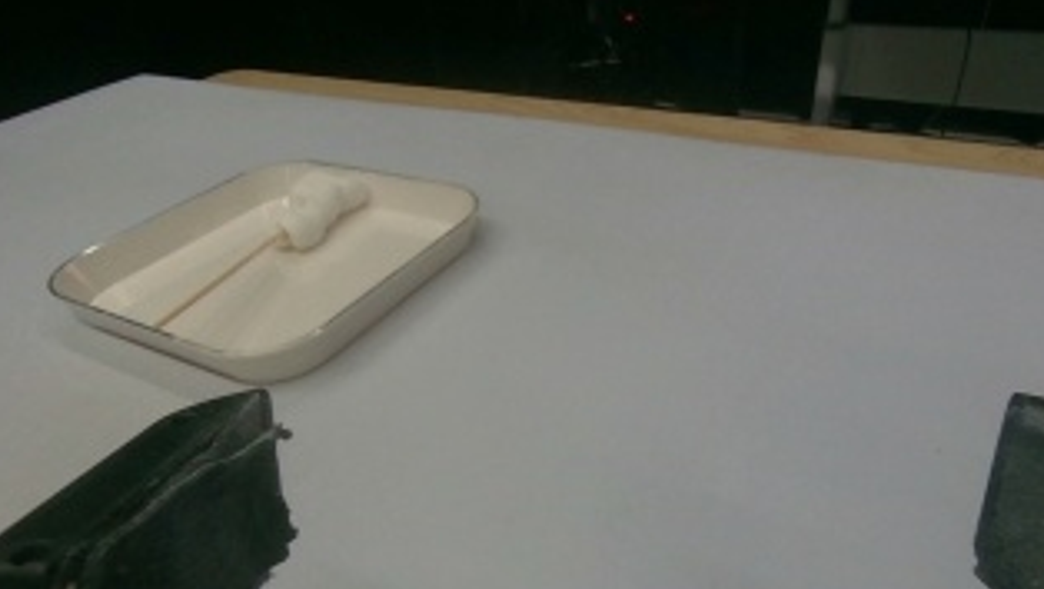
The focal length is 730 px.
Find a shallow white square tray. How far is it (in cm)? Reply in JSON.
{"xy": [264, 327], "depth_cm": 29.7}
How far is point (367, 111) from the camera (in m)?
0.518
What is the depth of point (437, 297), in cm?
30.7
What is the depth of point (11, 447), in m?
0.250
